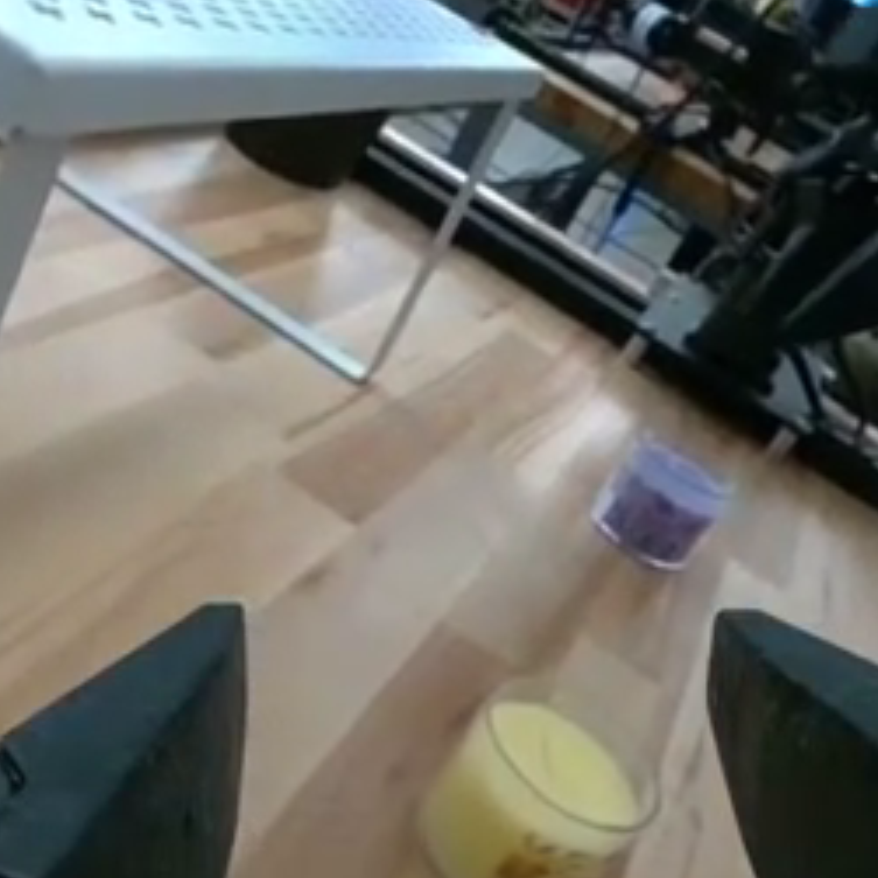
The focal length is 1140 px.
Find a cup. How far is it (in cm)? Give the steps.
Pixel: (659, 505)
Endpoints: (613, 473), (702, 535)
Apparent size = √((702 - 613)² + (535 - 473)²) = 108 px
True size ≈ 4.8 cm
Depth = focal length · true size / apparent size = 1140 · 4.8 / 108 = 50.7 cm
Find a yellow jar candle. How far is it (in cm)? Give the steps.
Pixel: (533, 813)
Endpoints: (456, 757), (598, 876)
Apparent size = √((598 - 456)² + (876 - 757)²) = 185 px
True size ≈ 4.6 cm
Depth = focal length · true size / apparent size = 1140 · 4.6 / 185 = 28.3 cm
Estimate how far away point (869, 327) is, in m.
0.465
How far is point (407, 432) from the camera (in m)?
0.511
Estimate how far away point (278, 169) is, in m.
0.738
